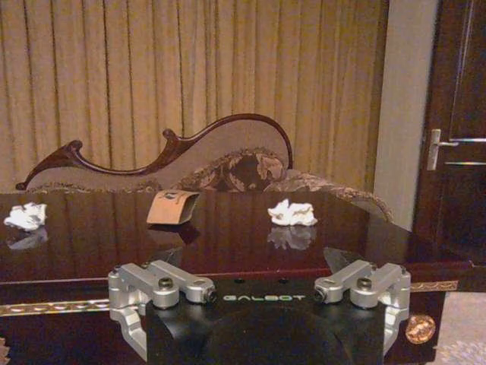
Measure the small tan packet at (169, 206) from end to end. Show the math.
Physical size ≈ 7.6 cm
Edges: (151, 206), (194, 206)
Apparent size = 194 − 151 = 43 px
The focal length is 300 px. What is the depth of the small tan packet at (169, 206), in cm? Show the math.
Distance = focal length × physical size ÷ apparent size = 300 × 7.6 ÷ 43 = 53.0 cm
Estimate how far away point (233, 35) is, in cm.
232.7
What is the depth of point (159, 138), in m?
2.38
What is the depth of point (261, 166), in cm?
168.8
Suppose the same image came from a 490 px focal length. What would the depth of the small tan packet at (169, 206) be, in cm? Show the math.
Distance = focal length × physical size ÷ apparent size = 490 × 7.6 ÷ 43 = 86.6 cm
